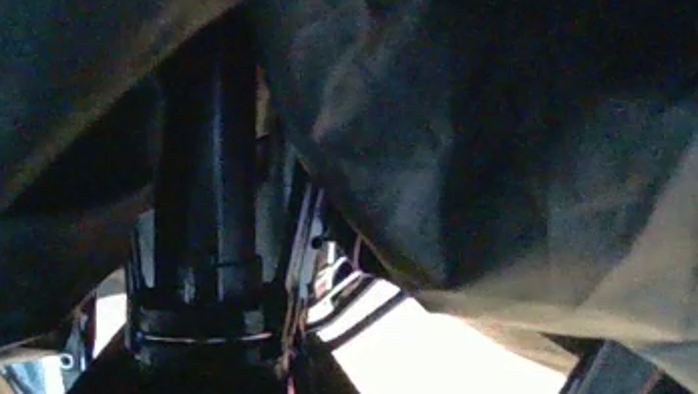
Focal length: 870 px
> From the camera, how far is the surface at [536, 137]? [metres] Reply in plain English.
The surface at [536, 137] appears at a camera distance of 0.108 m.
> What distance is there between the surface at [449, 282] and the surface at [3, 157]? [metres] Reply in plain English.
The surface at [449, 282] and the surface at [3, 157] sit about 0.057 m from each other.
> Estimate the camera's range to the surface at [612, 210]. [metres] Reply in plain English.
The surface at [612, 210] has a depth from the camera of 0.110 m.
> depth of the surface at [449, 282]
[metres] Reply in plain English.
The estimated depth of the surface at [449, 282] from the camera is 0.112 m.
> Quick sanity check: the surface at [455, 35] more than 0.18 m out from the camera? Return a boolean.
false
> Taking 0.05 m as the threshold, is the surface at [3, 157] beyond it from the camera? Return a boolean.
true
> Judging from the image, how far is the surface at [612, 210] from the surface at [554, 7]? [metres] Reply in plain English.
The vector from the surface at [612, 210] to the surface at [554, 7] has a length of 0.025 m.
